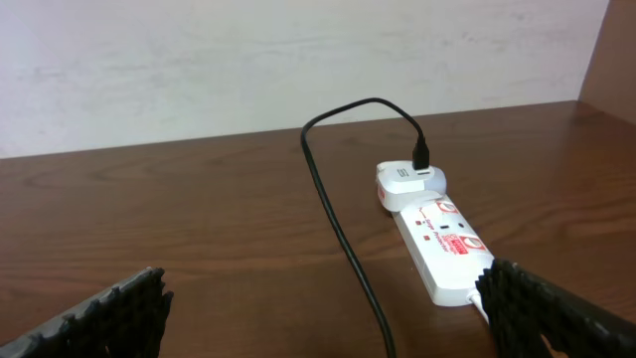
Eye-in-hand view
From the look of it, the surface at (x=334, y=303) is 28.3 centimetres from the camera.
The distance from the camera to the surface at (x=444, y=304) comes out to 27.0 centimetres.
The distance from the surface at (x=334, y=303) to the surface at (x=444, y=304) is 9.3 centimetres.
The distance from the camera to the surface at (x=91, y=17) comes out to 50.0 centimetres.
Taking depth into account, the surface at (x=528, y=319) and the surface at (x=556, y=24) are 67.6 centimetres apart.
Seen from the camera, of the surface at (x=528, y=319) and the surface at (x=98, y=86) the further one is the surface at (x=98, y=86).
